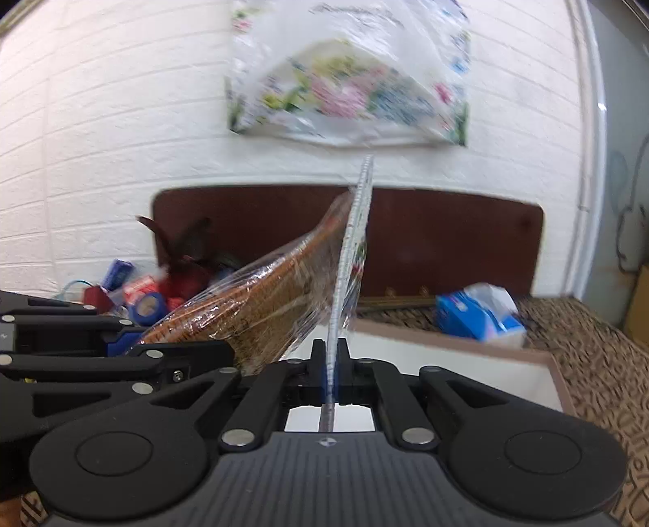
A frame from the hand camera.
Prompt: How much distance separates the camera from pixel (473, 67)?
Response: Roughly 50.7 cm from the viewpoint.

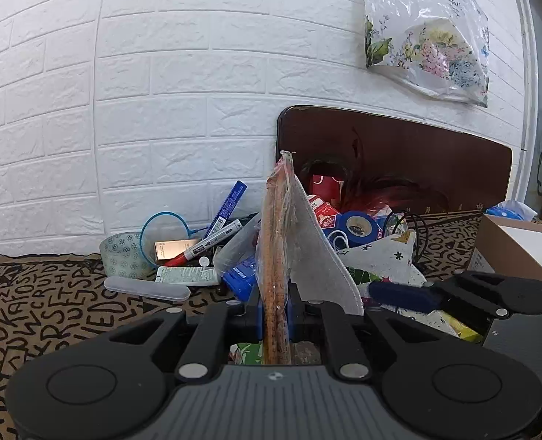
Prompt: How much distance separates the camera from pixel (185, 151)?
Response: Roughly 43.7 cm from the viewpoint.

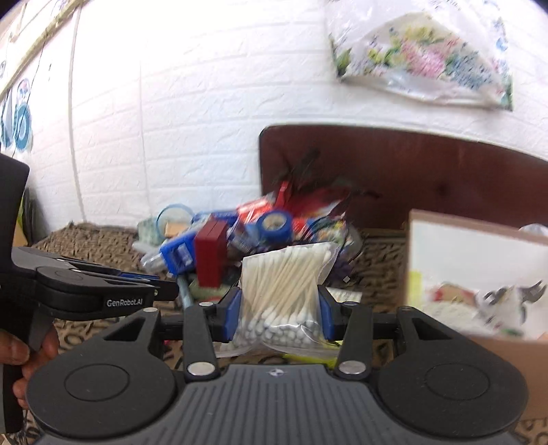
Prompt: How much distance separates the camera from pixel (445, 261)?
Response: Roughly 34.6 cm from the viewpoint.

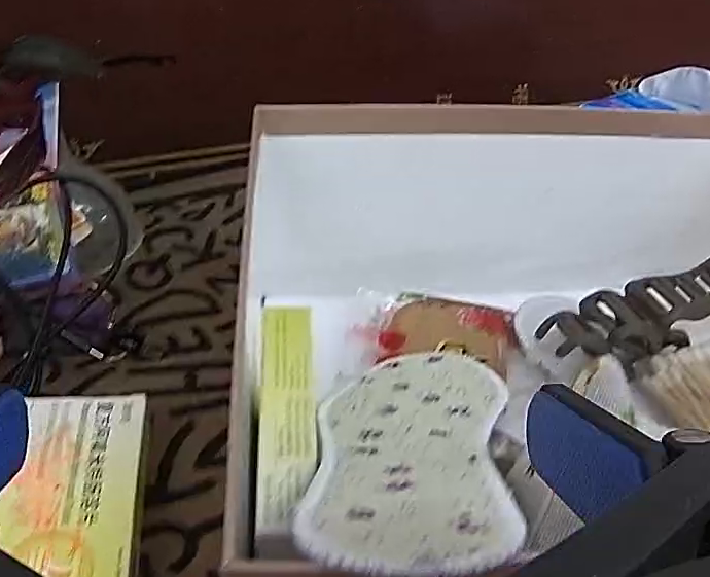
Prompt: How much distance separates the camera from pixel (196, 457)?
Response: Roughly 34.0 cm from the viewpoint.

